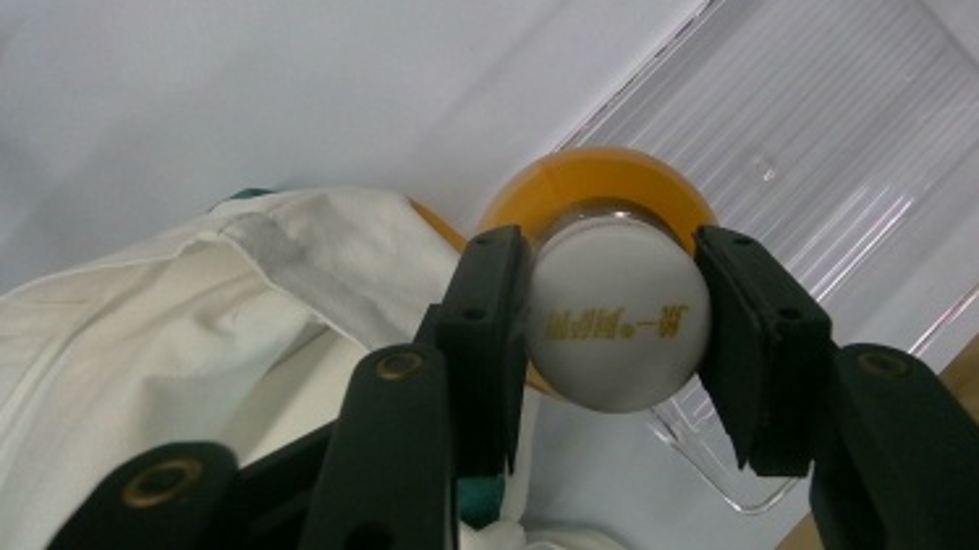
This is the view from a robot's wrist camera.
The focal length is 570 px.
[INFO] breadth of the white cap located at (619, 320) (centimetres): 3
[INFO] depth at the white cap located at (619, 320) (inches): 4
